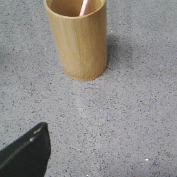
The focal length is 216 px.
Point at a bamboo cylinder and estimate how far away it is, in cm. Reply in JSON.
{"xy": [77, 31], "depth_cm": 27.1}
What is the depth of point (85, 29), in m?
0.273
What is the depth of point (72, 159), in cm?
28.4
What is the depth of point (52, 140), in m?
0.298
